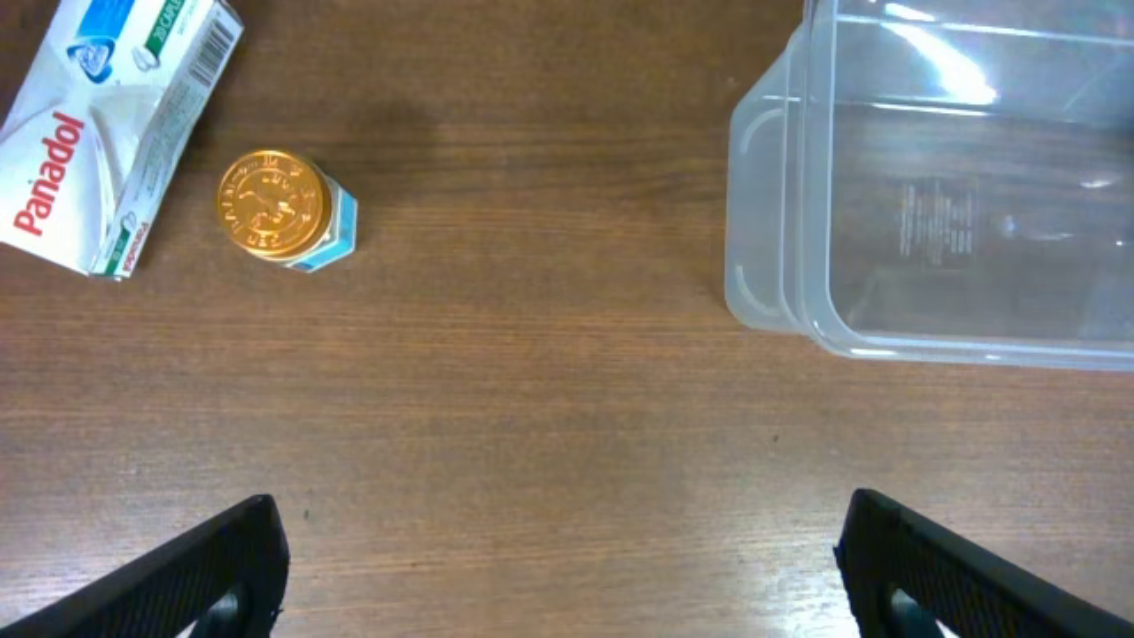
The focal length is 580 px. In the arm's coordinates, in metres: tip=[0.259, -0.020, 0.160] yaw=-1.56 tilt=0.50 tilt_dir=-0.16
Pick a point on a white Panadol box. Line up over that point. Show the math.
White Panadol box: pixel (132, 59)
Where the gripper would land: (532, 405)
Gap right in the picture ≈ -0.159 m
Gap up in the picture ≈ 0.139 m
Picture right, in the arm's axes = (cos(yaw), sin(yaw)) = (cos(-1.56), sin(-1.56)) = (0.011, -1.000)
Picture up, in the arm's axes = (-sin(yaw), cos(yaw)) = (1.000, 0.011)
Move = gap right × picture right + gap up × picture up = -0.159 × (0.011, -1.000) + 0.139 × (1.000, 0.011) = (0.137, 0.161) m
Target = tip + move = (0.259, -0.020) + (0.137, 0.161) = (0.396, 0.141) m
Distance to move = √(0.137² + 0.161²) = 0.211 m
Already lined up (within 0.02 m)? 0.211 ≥ 0.02, so no
